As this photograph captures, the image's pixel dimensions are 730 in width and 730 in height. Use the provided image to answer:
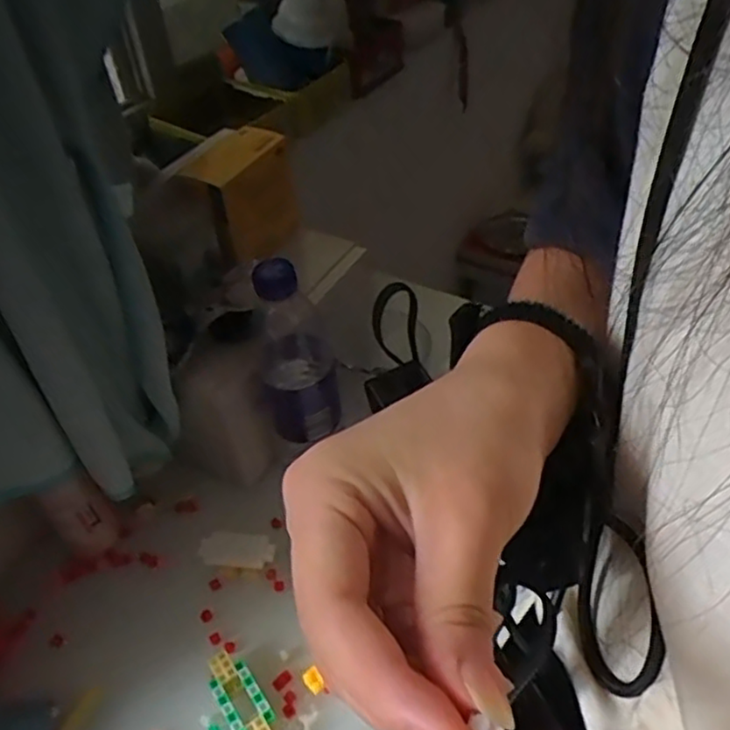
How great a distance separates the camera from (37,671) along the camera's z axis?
1.617 ft

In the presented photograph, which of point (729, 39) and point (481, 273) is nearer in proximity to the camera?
point (729, 39)

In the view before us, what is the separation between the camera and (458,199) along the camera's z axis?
1260mm

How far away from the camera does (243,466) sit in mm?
602

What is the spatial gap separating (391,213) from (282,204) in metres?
0.48

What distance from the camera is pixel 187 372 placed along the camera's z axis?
0.53m

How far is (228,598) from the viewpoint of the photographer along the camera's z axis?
53.7 centimetres

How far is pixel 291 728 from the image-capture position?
464 millimetres

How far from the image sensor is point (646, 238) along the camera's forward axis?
0.22 meters

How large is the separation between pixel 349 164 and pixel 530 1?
0.51 metres

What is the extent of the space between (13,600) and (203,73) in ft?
2.03

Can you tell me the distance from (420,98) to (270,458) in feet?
2.09

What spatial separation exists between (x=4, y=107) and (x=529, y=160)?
111.6 cm

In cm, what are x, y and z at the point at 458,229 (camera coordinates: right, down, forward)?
(18.5, -26.8, 131.7)

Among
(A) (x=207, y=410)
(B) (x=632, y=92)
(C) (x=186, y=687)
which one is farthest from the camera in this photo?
(B) (x=632, y=92)

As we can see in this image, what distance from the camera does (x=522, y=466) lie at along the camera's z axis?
19.5 centimetres

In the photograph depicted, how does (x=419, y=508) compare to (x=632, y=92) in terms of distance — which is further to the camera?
(x=632, y=92)

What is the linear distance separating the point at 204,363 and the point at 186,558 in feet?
0.55

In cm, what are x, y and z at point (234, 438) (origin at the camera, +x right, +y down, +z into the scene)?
(-11.4, 6.4, 58.0)

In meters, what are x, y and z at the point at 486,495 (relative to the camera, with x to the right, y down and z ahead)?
(0.034, 0.037, 0.185)

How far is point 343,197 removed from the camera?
3.097 ft

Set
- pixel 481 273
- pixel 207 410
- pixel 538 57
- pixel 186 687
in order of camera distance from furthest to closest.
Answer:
pixel 481 273 > pixel 538 57 > pixel 207 410 > pixel 186 687
